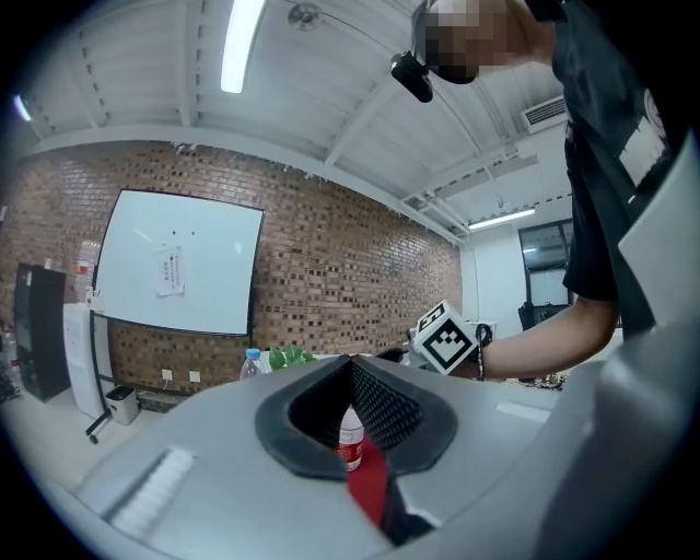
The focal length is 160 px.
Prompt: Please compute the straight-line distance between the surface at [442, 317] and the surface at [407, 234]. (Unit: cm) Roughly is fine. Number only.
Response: 256

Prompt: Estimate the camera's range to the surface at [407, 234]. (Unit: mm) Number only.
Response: 2513

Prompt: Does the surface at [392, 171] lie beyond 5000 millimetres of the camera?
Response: No

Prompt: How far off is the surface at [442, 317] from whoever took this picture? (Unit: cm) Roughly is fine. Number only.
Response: 20

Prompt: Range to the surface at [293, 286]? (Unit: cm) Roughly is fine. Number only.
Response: 149

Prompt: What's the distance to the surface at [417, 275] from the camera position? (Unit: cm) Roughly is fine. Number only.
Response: 254

